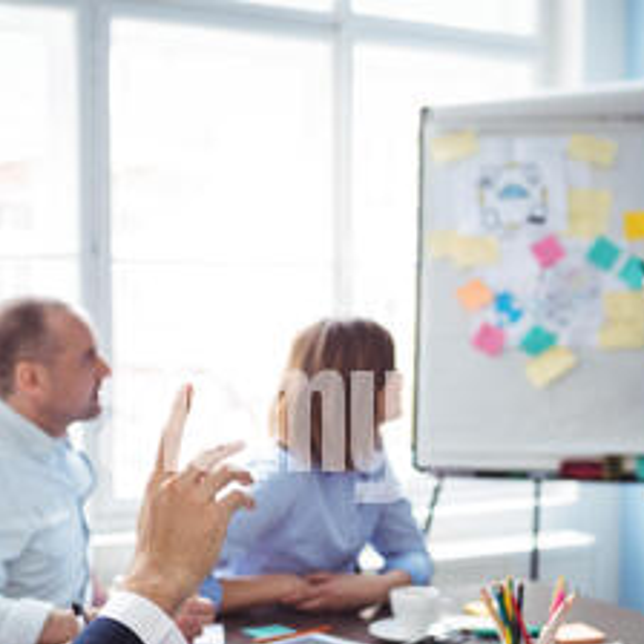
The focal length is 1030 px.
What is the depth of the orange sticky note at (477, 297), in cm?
270.7
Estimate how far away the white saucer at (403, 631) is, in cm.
158.7
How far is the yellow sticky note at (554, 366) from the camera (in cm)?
268.4
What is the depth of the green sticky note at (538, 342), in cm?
269.7
